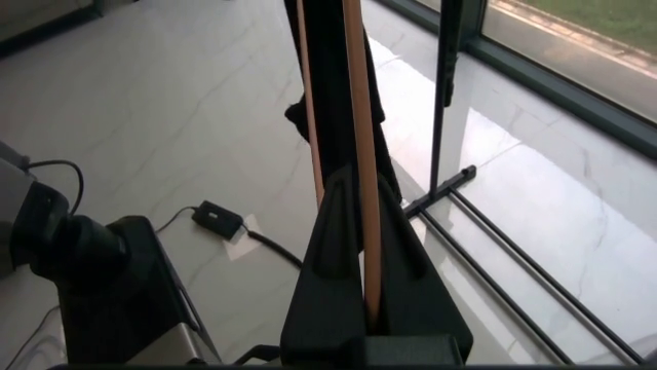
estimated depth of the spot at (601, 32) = 1110mm
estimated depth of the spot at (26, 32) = 2480mm
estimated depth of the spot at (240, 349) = 1043mm
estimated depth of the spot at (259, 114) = 1614mm
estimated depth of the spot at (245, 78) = 1782mm
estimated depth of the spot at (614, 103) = 1186mm
